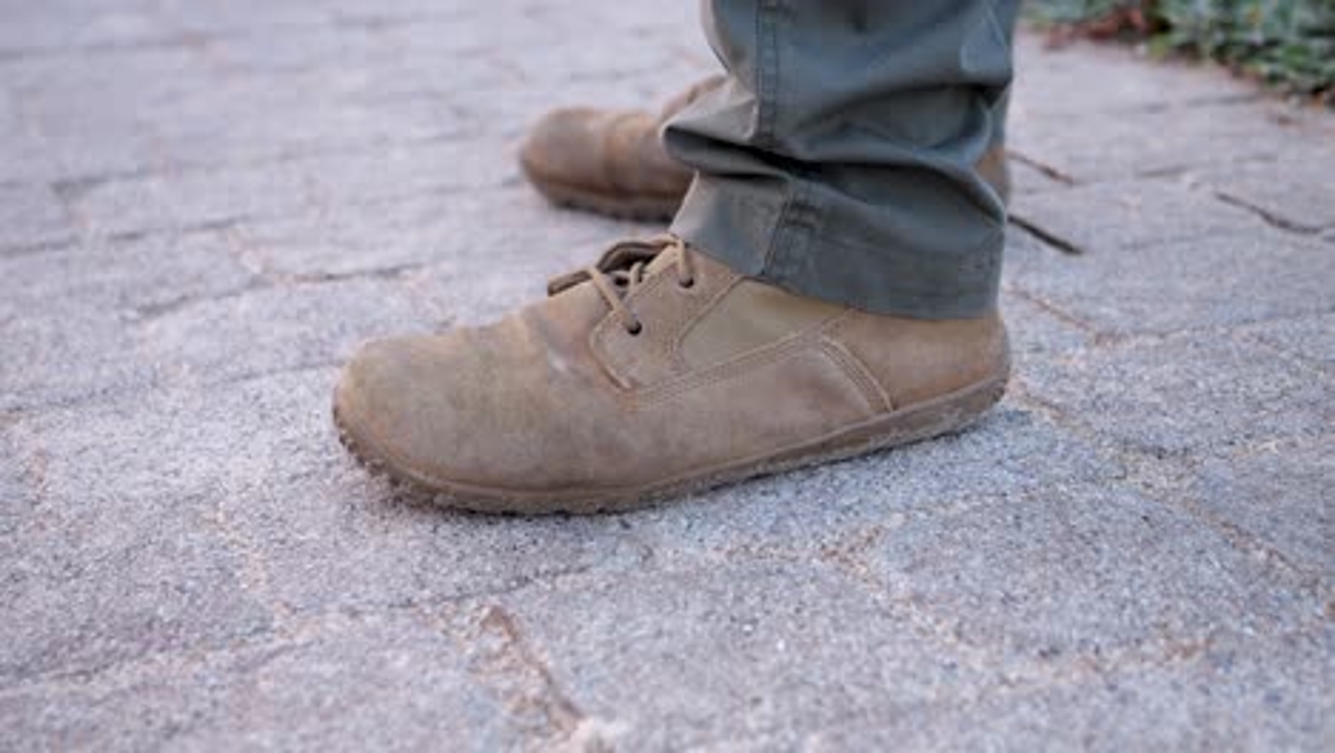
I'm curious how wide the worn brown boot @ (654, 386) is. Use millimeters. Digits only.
104

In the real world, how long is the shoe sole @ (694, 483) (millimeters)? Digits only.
273

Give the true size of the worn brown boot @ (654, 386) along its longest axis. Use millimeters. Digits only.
277

